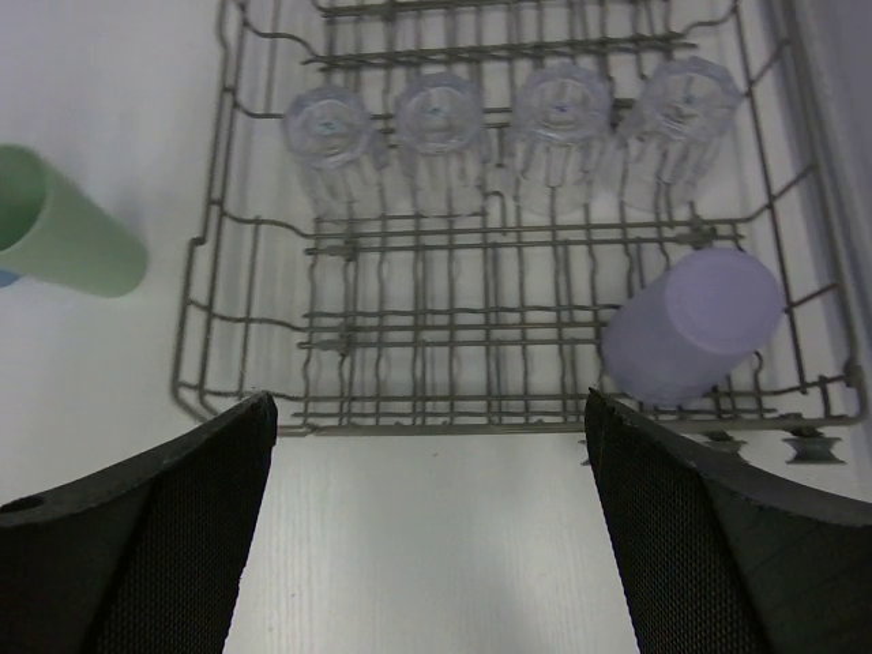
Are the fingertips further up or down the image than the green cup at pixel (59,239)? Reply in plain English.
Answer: In the image, the fingertips appear further down.
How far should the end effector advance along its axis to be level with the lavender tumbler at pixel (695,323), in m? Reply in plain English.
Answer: The fingertips would come level with the lavender tumbler at pixel (695,323) after a forward move of 0.102 metres.
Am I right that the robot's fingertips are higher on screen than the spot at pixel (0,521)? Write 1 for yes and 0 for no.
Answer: 1.
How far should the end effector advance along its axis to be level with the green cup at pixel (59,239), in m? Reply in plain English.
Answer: The fingertips would come level with the green cup at pixel (59,239) after a forward move of 0.207 metres.
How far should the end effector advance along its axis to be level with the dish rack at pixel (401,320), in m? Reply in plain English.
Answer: The fingertips would come level with the dish rack at pixel (401,320) after a forward move of 0.208 metres.
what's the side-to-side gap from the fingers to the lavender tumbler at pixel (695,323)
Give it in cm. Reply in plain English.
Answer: Centering the tool tip on the lavender tumbler at pixel (695,323) calls for a sideways translation of 14.1 centimetres to the right.
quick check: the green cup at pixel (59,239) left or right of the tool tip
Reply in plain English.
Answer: Relative to the end effector, the green cup at pixel (59,239) falls on the left.
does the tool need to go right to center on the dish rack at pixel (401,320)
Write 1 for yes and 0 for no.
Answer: 0
